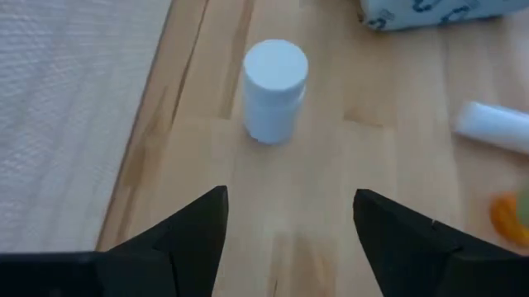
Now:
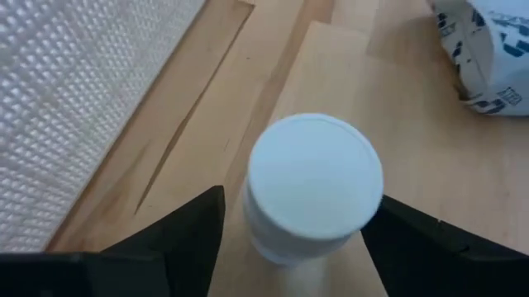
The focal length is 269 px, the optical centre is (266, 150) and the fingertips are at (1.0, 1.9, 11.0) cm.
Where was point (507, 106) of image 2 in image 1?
[387, 21]
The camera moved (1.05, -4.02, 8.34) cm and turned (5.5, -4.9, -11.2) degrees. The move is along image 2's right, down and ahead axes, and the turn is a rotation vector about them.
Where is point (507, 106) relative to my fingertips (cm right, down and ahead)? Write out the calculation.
Same point in image 1: (387, 21)
Lens distortion: small
Without the rotation = (387, 21) rotated by (-5.5, 4.9, 11.2) degrees = (432, 74)
Parallax in x = 432 - 507 = -75 px
Pixels from centre = 432 - 266 = 166 px
Depth = (focal length · move right - pixels from centre · move ahead) / parallax = (269 · 1.05 - 166 · 8.34) / (-75) = (282.45 - 1384.44) / (-75) = -1101.99 / (-75) = 14.7 cm
Right of the camera ≈ 13.4 cm
Down from the camera ≈ -2.5 cm
From the fingertips = (right, down, depth) - fingertips = (13.4, -2.5, 14.7) - (1.0, 1.9, 11.0) = (12.4, -4.4, 3.7) cm
Between the fingers? no
